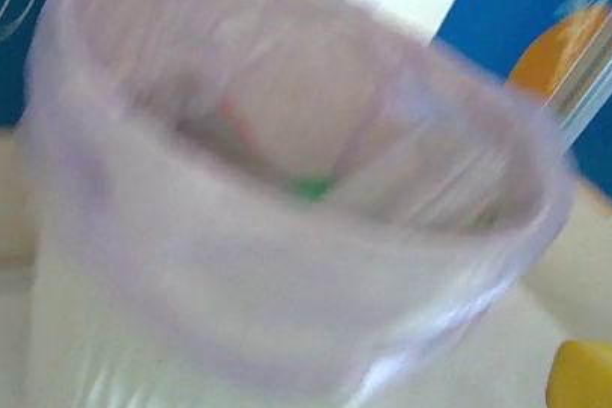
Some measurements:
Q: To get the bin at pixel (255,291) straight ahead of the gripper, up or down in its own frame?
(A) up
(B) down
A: (B)
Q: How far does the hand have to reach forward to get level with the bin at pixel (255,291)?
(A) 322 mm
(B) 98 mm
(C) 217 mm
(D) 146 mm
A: (B)
